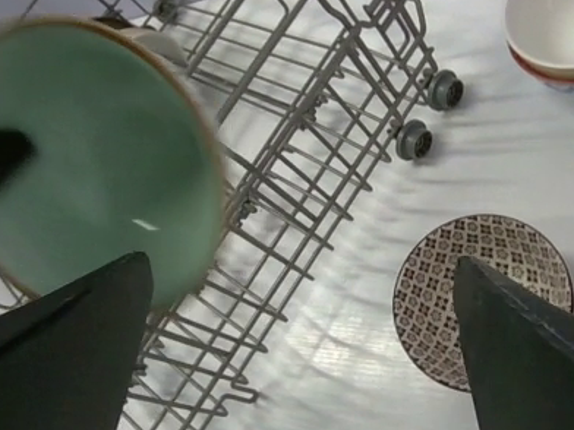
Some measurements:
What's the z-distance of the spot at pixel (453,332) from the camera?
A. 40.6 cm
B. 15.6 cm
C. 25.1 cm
A

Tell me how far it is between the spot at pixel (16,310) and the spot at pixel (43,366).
1.4 cm

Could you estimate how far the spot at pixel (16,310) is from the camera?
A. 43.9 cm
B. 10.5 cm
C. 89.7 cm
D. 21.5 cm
B

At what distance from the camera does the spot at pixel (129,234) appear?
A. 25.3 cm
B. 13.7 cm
A

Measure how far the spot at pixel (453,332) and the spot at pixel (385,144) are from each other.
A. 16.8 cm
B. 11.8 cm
A

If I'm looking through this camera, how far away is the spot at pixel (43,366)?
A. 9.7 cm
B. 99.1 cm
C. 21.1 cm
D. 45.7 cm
A

